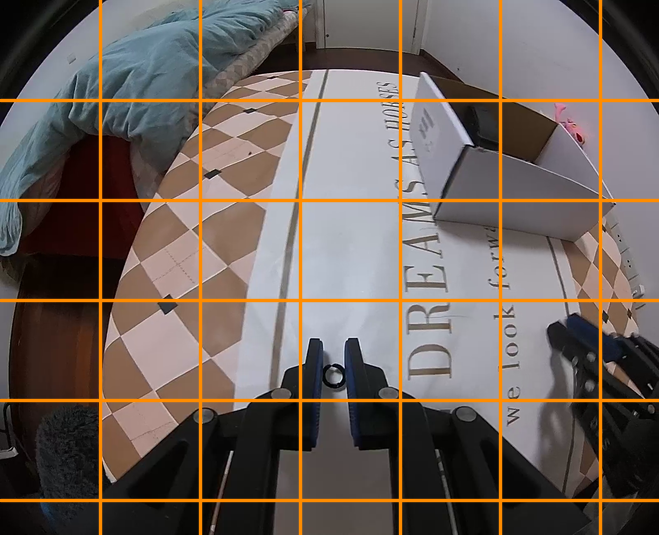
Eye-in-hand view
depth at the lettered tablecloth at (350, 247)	6.4 inches
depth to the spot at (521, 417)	4.4 inches
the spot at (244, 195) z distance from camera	7.2 inches
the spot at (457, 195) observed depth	5.7 inches
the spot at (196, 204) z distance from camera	7.1 inches
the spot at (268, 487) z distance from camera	1.7 inches
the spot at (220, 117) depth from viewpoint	9.4 inches
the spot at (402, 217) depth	6.8 inches
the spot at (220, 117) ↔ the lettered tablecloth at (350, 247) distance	9.5 inches
